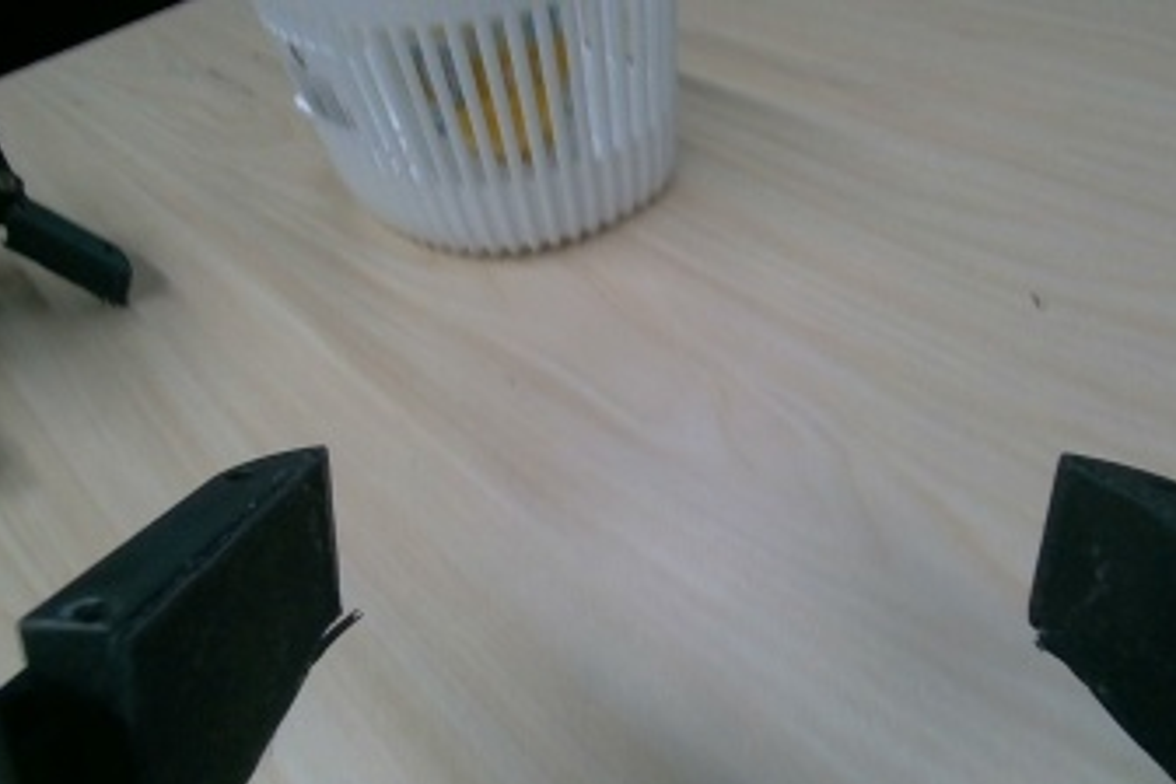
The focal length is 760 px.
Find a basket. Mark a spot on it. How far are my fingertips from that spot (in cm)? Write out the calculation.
Where the fingertips would meet: pixel (668, 464), depth: about 11.2 cm
Basket: pixel (481, 120), depth: about 22.7 cm
Ahead = object depth - fingertip depth = 22.7 - 11.2 = 11.5 cm
Right of the fingertips: about -4.7 cm
Down from the fingertips: about -9.6 cm
Total distance = sqrt(ahead^2 + right^2 + down^2) = sqrt(11.5^2 + (-4.7)^2 + (-9.6)^2) = 15.7 cm
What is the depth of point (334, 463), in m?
0.222
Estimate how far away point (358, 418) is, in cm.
23.2
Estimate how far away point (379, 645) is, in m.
0.184
